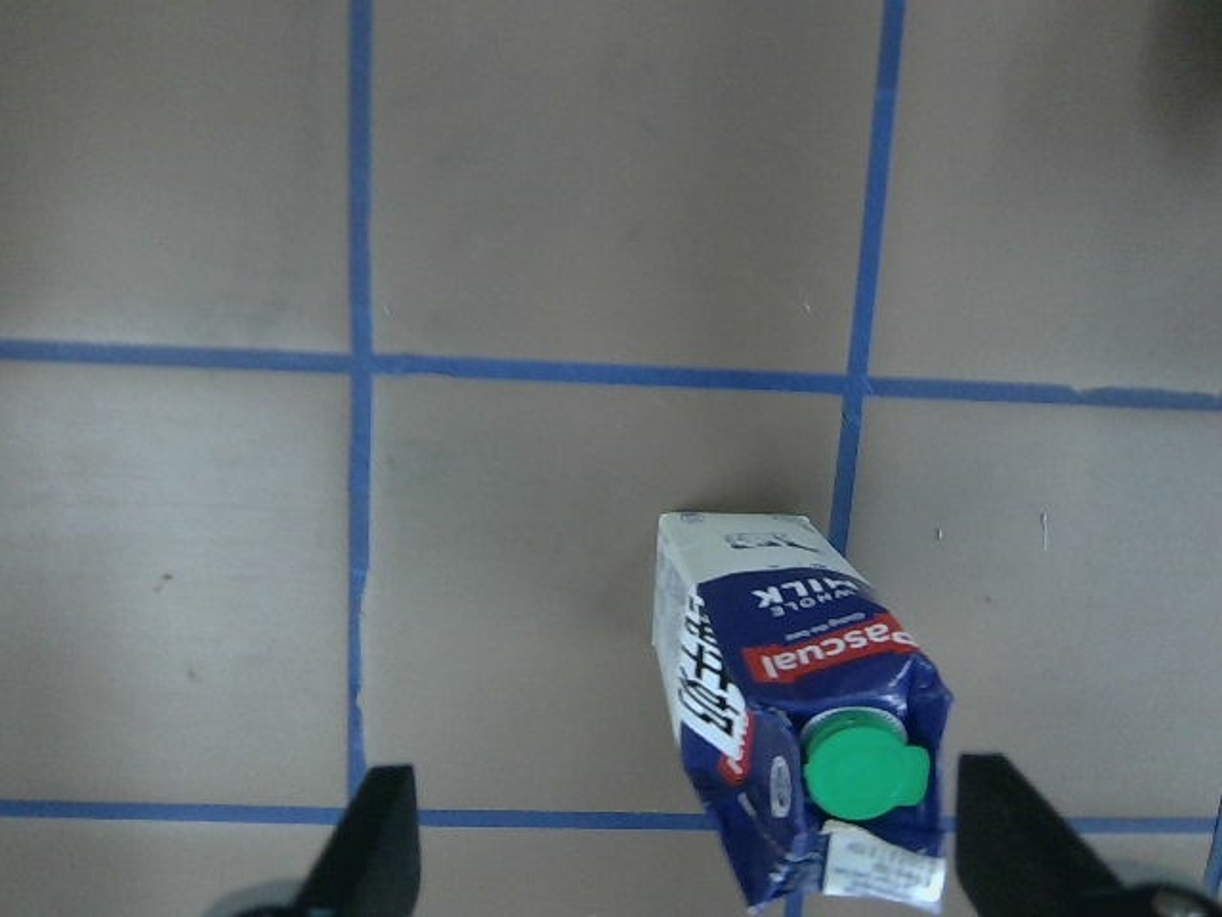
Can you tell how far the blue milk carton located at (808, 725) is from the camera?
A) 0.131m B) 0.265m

B) 0.265m

